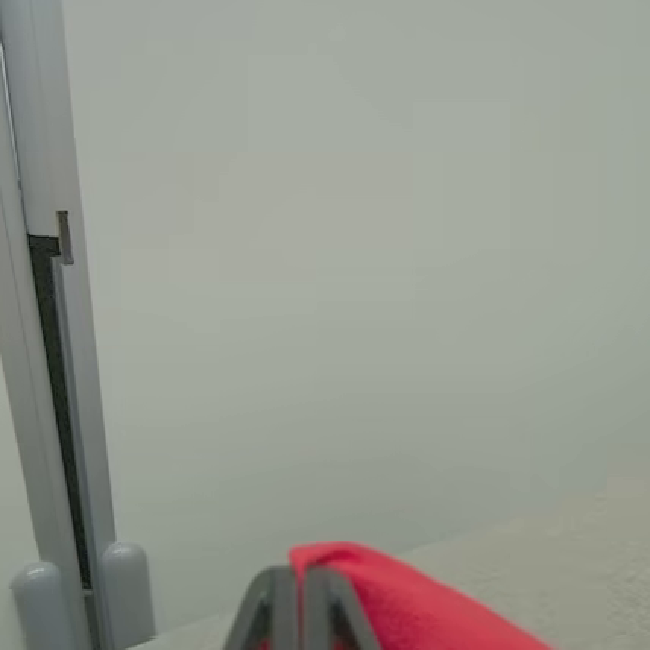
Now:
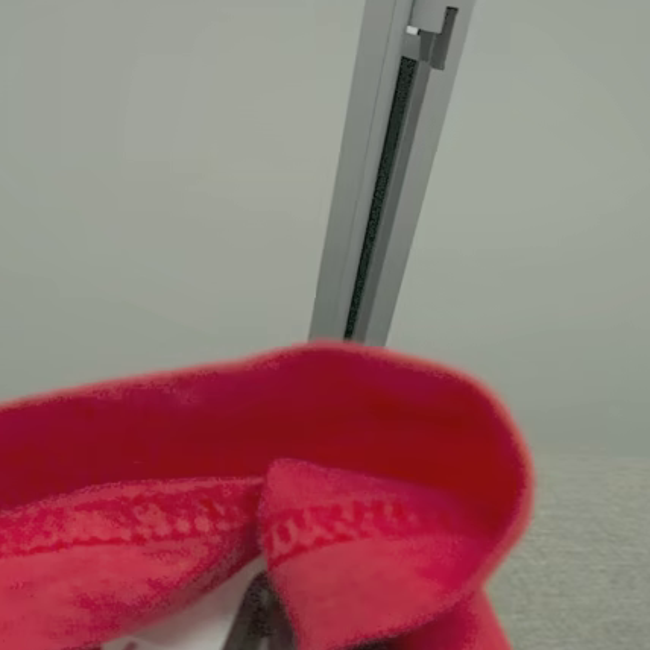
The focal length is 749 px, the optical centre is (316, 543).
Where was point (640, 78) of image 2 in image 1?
[259, 222]
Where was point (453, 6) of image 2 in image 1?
[62, 210]
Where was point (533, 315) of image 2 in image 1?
[244, 440]
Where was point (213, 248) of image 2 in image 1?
out of view
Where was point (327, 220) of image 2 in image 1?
[10, 417]
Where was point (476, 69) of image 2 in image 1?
[105, 252]
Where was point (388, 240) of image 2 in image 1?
[79, 417]
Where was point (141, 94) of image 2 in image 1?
out of view
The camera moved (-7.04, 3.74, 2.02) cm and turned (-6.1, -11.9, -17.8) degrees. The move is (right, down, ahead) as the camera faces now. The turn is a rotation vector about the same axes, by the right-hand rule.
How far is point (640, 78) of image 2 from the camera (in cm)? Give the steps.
Match in image 1: (259, 222)
Lens distortion: too large to triangulate
Depth by eye ≈ 51.3 cm
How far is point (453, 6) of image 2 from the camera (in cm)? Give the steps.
Match in image 1: (62, 210)
Lens distortion: too large to triangulate
Depth by eye ≈ 46.5 cm
